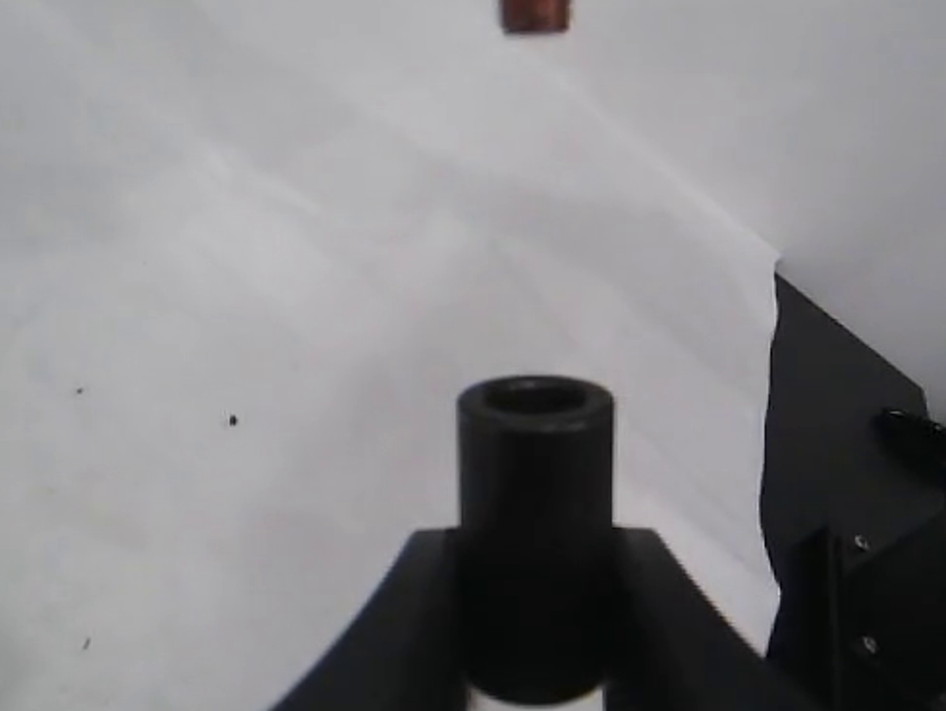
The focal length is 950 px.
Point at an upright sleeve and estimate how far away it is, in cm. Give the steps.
Pixel: (537, 551)
Endpoints: (538, 377), (538, 706)
Apparent size = 706 − 377 = 329 px
True size ≈ 3.8 cm
Depth = focal length × true size ÷ apparent size = 950 × 3.8 ÷ 329 = 11.0 cm
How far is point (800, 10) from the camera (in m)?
0.63
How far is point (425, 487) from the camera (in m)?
0.35
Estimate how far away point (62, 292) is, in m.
0.32
